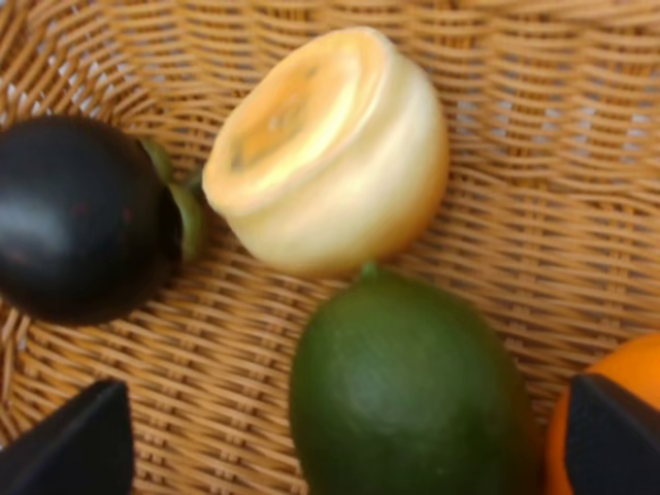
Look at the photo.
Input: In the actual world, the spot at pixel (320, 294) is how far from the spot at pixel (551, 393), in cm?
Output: 8.7 centimetres.
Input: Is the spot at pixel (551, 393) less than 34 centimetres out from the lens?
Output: Yes.
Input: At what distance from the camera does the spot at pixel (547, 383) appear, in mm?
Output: 215 millimetres.
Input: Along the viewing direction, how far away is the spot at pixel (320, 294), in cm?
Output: 23.6 centimetres.
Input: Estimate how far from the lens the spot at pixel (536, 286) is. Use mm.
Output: 227 millimetres.
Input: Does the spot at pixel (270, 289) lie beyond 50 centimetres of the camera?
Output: No.
